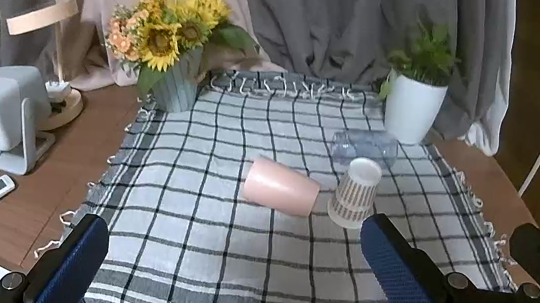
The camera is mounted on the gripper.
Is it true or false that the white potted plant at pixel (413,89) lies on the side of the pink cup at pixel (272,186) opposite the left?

true

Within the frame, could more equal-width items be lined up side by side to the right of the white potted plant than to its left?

no

